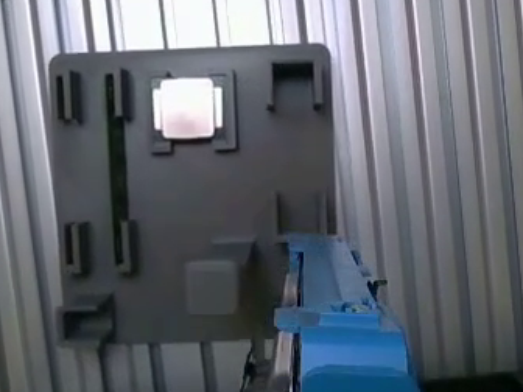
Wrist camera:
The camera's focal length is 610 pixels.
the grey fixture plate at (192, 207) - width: 8.1 inches.
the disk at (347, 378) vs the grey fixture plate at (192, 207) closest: The disk.
